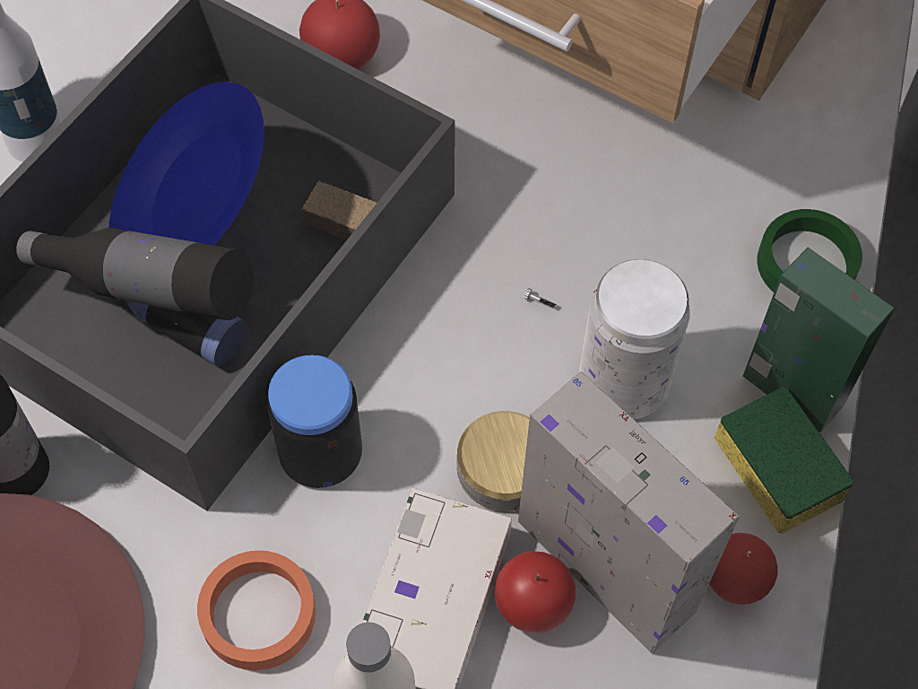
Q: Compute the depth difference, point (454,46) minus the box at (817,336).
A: approximately 0.32m
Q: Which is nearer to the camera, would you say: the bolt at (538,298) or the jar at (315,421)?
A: the jar
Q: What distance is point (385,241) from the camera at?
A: approximately 1.36m
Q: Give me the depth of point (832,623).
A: approximately 1.66m
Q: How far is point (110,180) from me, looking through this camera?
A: approximately 1.47m
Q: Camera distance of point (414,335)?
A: approximately 1.39m
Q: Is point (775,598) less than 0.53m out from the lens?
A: no
